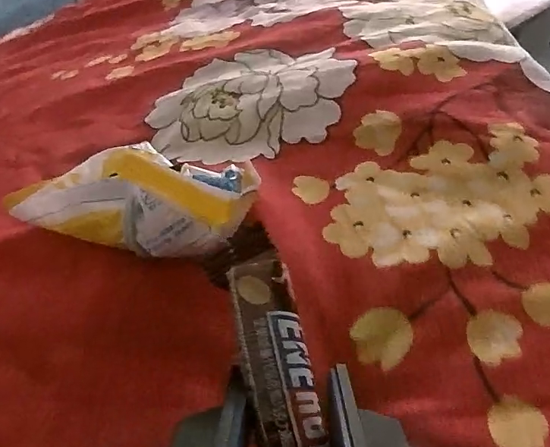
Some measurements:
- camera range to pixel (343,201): 17.2 cm
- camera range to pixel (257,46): 28.0 cm
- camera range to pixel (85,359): 13.8 cm
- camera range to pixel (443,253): 14.2 cm
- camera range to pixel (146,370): 13.2 cm
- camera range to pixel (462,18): 26.2 cm
